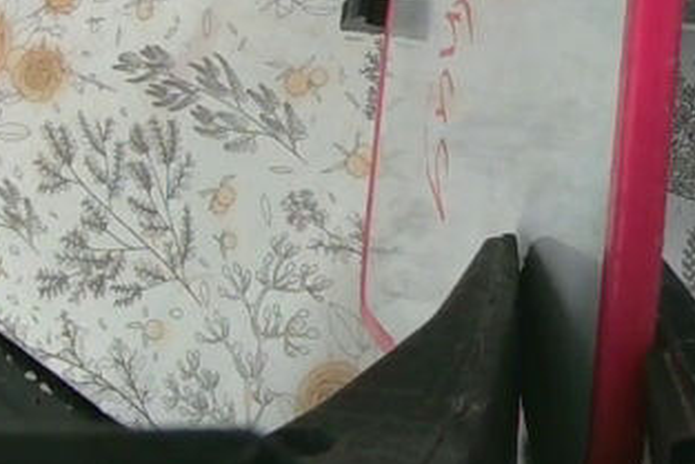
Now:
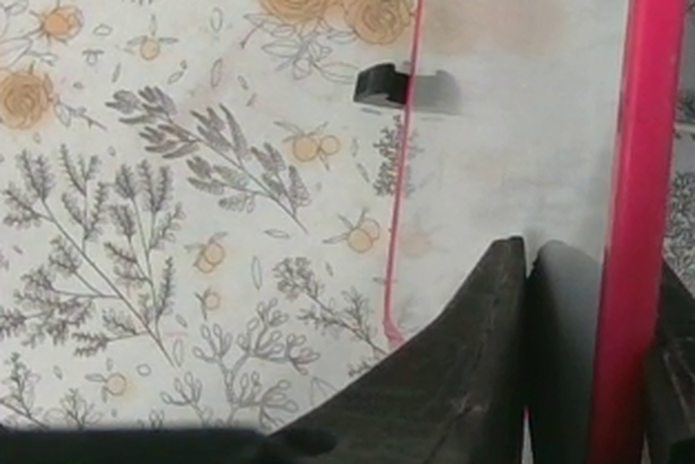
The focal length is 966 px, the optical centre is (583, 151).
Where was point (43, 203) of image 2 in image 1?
[69, 168]
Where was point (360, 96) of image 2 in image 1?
[342, 24]
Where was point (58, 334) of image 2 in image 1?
[98, 288]
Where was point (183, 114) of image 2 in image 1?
[181, 66]
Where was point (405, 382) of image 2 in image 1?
on the gripper
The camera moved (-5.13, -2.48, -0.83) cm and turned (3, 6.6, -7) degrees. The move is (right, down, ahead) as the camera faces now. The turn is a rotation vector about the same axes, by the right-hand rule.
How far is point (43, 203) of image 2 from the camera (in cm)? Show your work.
Same point in image 1: (69, 168)
Lens distortion: small
Without the rotation = (69, 168) rotated by (-3, -6.6, 7) degrees = (-85, 147)
Shift in x = -85 − 43 = -128 px
Pixels from centre = -85 − 583 = -668 px
Depth = (focal length × move right − pixels from centre × move ahead) ÷ shift = (966 × (-5.13) − (-668) × (-0.83)) ÷ (-128) = (-4955.58 − 554.44) ÷ (-128) = -5510.02 ÷ (-128) = 43.0 cm
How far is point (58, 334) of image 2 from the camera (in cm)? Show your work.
Same point in image 1: (98, 288)
Lens distortion: small
Without the rotation = (98, 288) rotated by (-3, -6.6, 7) degrees = (-73, 279)
Shift in x = -73 − 58 = -131 px
Pixels from centre = -73 − 583 = -656 px
Depth = (focal length × move right − pixels from centre × move ahead) ÷ shift = (966 × (-5.13) − (-656) × (-0.83)) ÷ (-131) = (-4955.58 − 544.48) ÷ (-131) = -5500.06 ÷ (-131) = 42.0 cm
